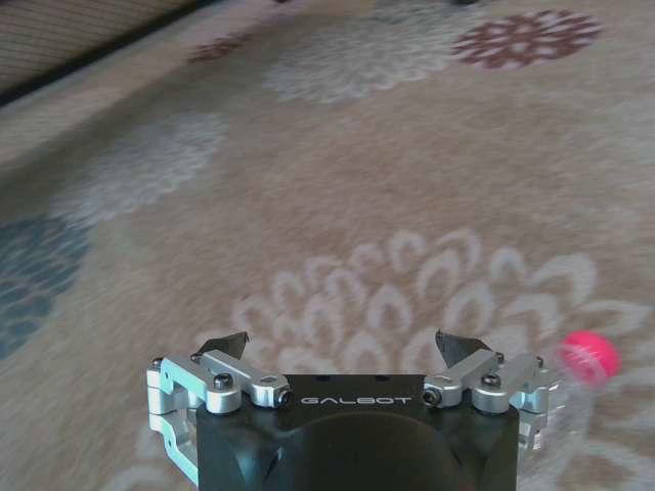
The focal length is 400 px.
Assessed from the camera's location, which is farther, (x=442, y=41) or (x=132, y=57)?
(x=132, y=57)

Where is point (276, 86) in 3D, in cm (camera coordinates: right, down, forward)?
(-9.2, -32.4, 79.7)

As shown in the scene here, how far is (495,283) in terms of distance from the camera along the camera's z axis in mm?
345

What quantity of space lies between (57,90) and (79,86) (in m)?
0.100

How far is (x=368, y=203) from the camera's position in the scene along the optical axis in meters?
0.468

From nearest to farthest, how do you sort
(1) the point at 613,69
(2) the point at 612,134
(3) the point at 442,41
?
(2) the point at 612,134
(1) the point at 613,69
(3) the point at 442,41

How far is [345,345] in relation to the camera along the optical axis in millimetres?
345

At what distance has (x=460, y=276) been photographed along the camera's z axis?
361 millimetres

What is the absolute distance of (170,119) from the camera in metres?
0.831

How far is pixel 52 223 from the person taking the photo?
25.75 inches

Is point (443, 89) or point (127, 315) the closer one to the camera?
point (127, 315)

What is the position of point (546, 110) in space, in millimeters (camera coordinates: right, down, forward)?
(278, -172, 495)

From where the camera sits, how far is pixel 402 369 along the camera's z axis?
0.315 m

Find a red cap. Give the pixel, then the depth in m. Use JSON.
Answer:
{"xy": [591, 358], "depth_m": 0.244}

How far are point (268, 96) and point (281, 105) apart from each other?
0.218 ft

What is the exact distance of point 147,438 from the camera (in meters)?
0.336

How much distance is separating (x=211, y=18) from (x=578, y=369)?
5.148ft

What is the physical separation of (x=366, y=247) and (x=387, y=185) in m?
0.101
